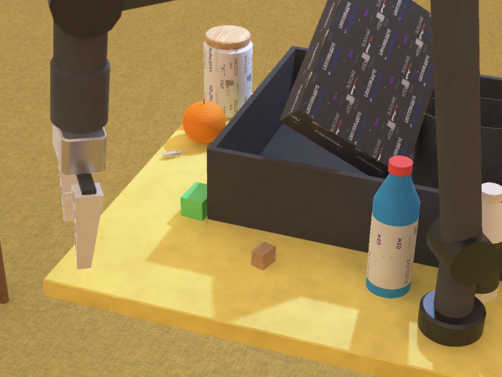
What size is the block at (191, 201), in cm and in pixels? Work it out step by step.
Actual size: about 4.0 cm
Edge pixels: (180, 201), (206, 201)
Size in pixels = 206 - 180 = 26 px
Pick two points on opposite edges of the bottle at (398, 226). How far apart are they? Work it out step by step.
Actual size: about 5.9 cm
Edge pixels: (371, 224), (417, 229)
Size in pixels = sqrt((417 - 371)^2 + (229 - 224)^2) = 46 px
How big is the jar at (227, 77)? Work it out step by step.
Actual size: about 16.3 cm
Edge pixels: (227, 25), (227, 118)
Size in pixels = 118 - 25 = 93 px
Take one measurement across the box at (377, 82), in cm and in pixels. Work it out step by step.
Actual size: about 19.8 cm
Edge pixels: (306, 54), (428, 103)
Size in pixels = sqrt((428 - 306)^2 + (103 - 54)^2) = 131 px
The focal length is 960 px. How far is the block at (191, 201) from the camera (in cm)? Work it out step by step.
Depth = focal length * actual size / size in pixels = 960 * 4.0 / 26 = 147.7 cm
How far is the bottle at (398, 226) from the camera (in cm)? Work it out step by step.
Depth = focal length * actual size / size in pixels = 960 * 5.9 / 46 = 123.1 cm
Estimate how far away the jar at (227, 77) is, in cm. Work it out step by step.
Depth = focal length * actual size / size in pixels = 960 * 16.3 / 93 = 168.3 cm
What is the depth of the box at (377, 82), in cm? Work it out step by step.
Depth = focal length * actual size / size in pixels = 960 * 19.8 / 131 = 145.1 cm
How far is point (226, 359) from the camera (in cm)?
244.6
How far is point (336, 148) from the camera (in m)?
1.37
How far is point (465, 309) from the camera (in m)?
1.19
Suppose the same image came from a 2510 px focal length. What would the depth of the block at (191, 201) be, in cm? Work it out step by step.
Depth = focal length * actual size / size in pixels = 2510 * 4.0 / 26 = 386.2 cm
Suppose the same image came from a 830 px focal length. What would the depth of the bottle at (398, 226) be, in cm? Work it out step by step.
Depth = focal length * actual size / size in pixels = 830 * 5.9 / 46 = 106.5 cm
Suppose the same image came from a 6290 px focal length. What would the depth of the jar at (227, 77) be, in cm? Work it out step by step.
Depth = focal length * actual size / size in pixels = 6290 * 16.3 / 93 = 1102.4 cm
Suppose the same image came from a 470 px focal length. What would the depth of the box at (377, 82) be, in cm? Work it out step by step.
Depth = focal length * actual size / size in pixels = 470 * 19.8 / 131 = 71.0 cm
